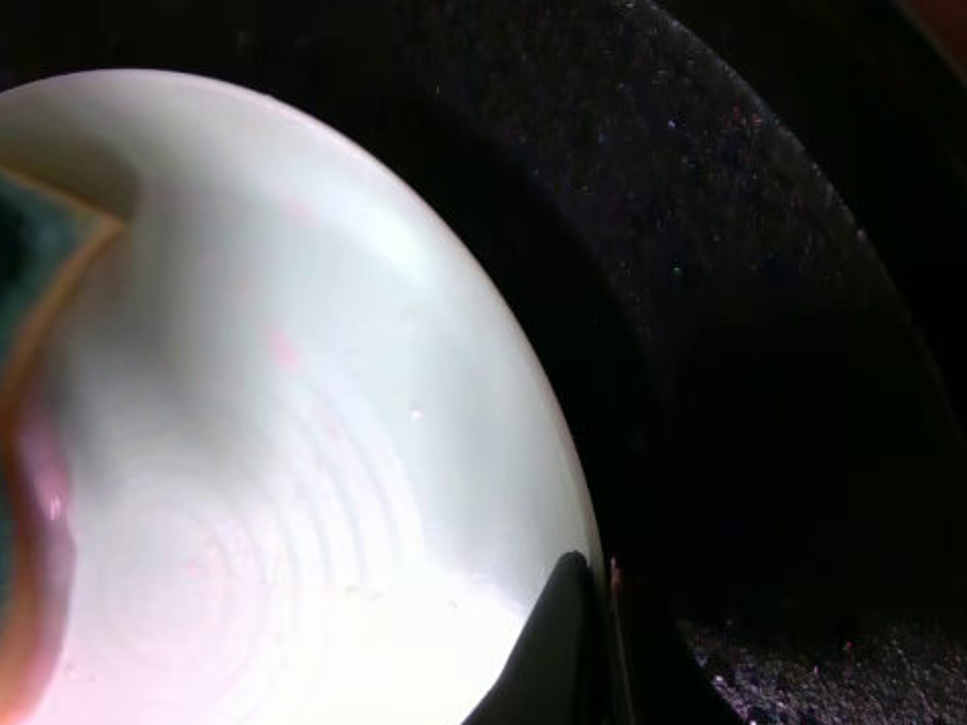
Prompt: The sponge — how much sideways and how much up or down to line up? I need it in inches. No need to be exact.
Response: left by 4, then up by 2

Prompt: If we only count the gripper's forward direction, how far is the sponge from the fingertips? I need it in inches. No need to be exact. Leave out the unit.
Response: 2

